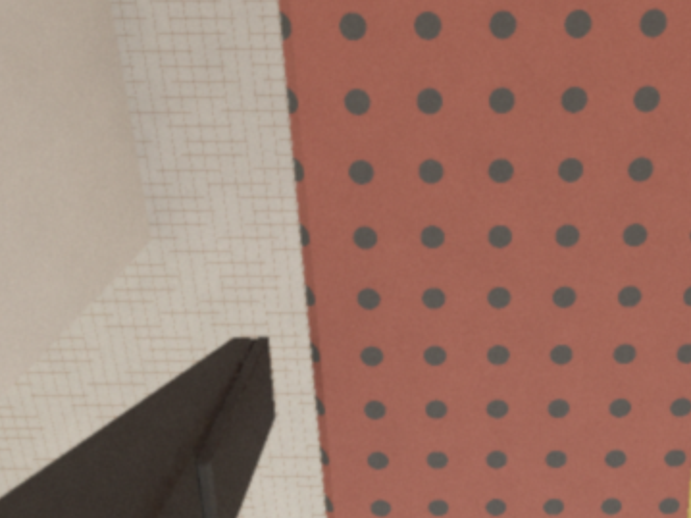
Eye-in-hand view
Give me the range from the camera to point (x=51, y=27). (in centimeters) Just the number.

68.5

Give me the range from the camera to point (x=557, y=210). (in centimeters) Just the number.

12.2

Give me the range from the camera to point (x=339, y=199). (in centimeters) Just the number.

12.6

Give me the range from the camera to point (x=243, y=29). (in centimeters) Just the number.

79.2

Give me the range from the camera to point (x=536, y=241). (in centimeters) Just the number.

12.4

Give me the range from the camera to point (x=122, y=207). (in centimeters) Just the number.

81.3

